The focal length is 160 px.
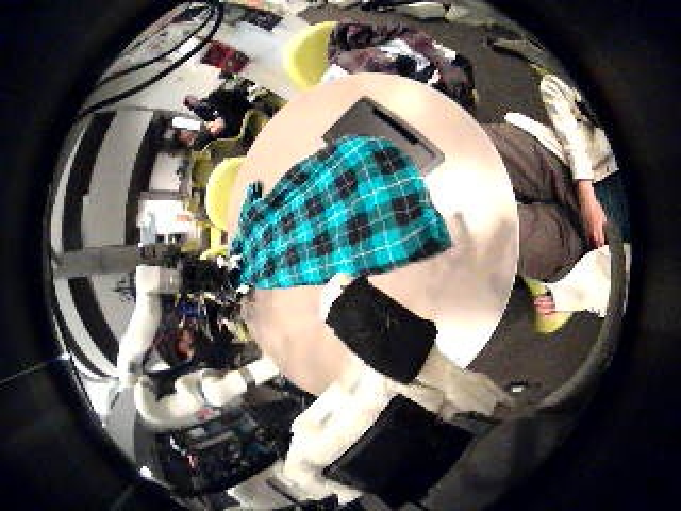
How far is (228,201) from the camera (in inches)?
29.51

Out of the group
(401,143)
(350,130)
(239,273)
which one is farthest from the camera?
(239,273)

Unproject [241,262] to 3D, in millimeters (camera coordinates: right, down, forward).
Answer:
(-325, 40, 506)

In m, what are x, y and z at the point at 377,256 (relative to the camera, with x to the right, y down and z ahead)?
(0.063, 0.008, 0.235)

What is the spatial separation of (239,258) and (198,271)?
0.149 m

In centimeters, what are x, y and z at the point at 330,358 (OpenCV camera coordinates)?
(-1.0, 24.6, 32.5)

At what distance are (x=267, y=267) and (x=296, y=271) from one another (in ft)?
0.376

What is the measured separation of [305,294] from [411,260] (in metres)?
0.248

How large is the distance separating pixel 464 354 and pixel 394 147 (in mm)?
341

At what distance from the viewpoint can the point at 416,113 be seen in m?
0.202

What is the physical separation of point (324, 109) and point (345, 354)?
1.877 feet

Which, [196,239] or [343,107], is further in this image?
[196,239]

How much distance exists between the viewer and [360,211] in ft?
0.830

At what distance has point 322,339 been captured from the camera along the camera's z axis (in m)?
0.336

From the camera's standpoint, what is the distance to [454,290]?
0.624 ft

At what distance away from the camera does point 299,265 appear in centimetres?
34.6

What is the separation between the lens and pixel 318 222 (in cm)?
31.5

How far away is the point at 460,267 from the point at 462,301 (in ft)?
0.161

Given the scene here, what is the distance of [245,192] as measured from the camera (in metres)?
0.539

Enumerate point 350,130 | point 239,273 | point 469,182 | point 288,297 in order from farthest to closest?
point 239,273 → point 288,297 → point 350,130 → point 469,182

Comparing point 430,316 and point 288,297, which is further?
point 288,297

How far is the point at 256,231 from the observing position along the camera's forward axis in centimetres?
45.5
